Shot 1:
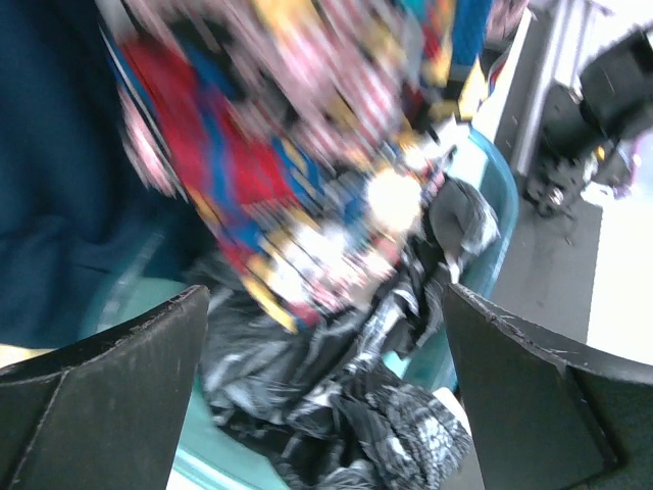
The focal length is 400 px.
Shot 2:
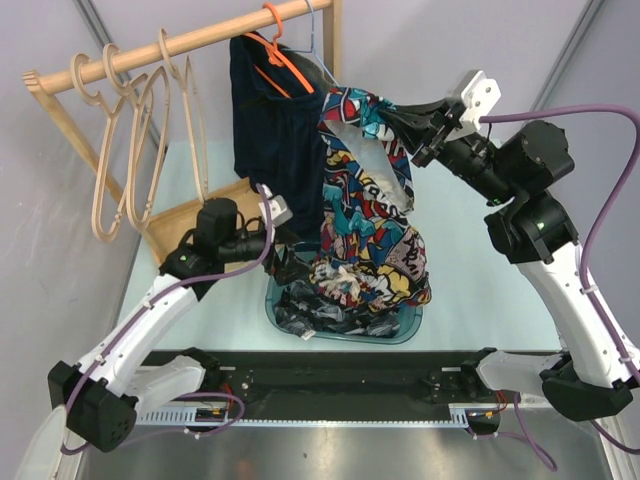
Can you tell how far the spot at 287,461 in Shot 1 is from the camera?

280 mm

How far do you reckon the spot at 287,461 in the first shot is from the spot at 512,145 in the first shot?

450 mm

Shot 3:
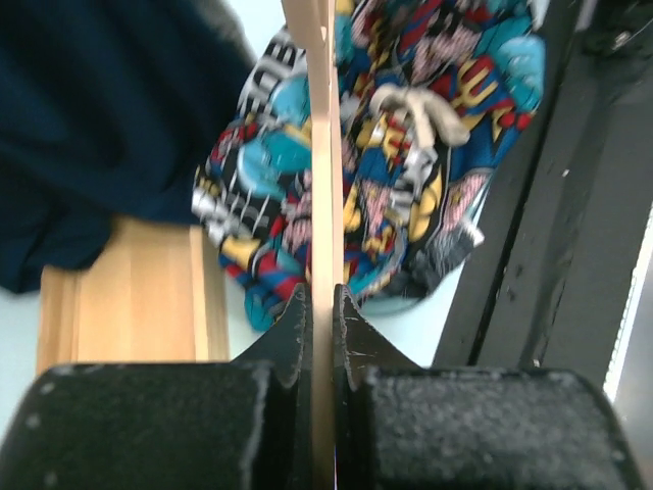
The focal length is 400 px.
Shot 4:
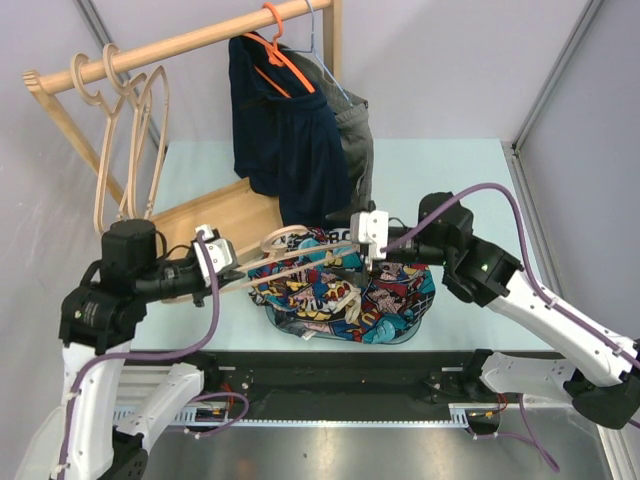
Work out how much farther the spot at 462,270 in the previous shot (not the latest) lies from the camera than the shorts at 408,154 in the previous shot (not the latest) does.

73 mm

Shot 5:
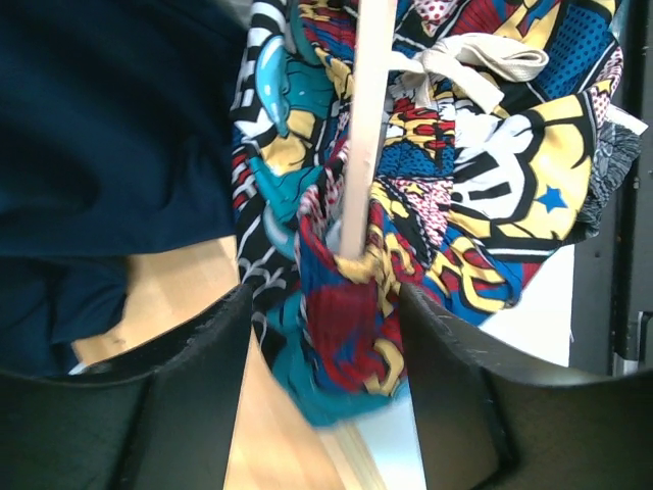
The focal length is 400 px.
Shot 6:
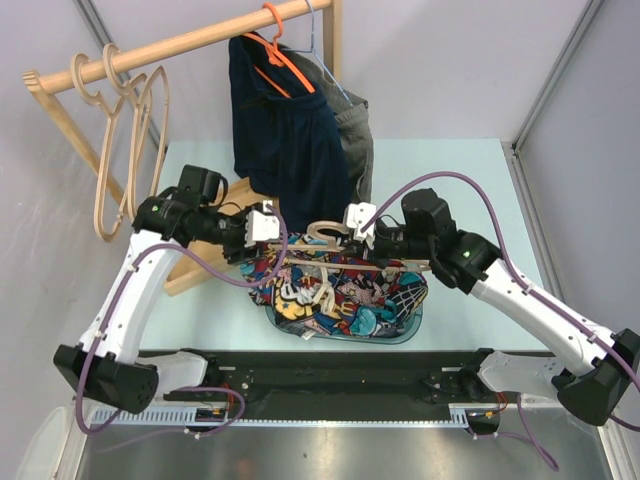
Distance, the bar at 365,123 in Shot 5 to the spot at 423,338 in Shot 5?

71 mm

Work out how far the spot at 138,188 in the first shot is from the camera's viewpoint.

290 mm

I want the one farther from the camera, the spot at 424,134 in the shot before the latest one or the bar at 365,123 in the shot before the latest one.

the spot at 424,134 in the shot before the latest one

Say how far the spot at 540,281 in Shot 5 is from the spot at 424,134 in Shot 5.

199 mm

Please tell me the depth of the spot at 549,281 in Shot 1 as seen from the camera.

434 mm

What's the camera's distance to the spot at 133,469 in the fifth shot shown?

64 mm

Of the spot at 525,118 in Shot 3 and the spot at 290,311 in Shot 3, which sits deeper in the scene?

the spot at 525,118 in Shot 3

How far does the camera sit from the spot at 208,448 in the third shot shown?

30 mm

